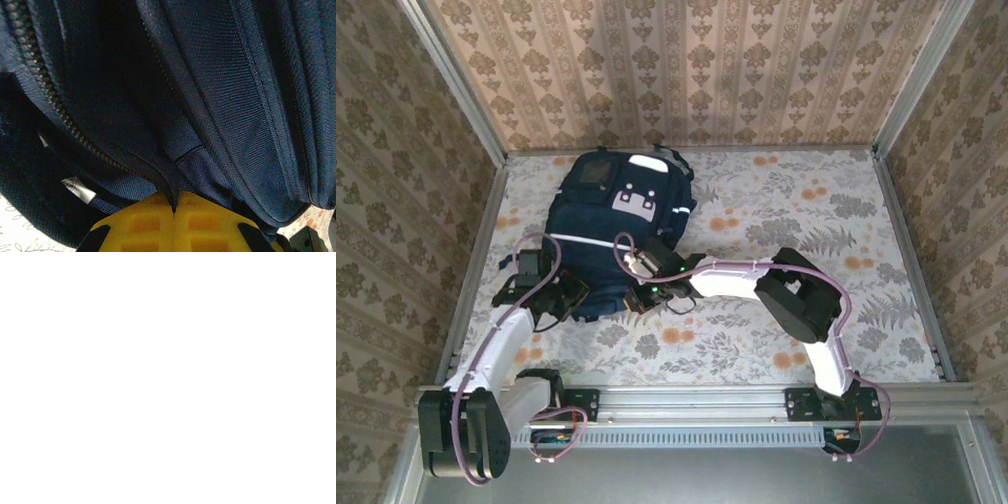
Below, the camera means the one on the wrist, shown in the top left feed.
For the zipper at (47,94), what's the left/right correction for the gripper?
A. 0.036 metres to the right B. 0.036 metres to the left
B

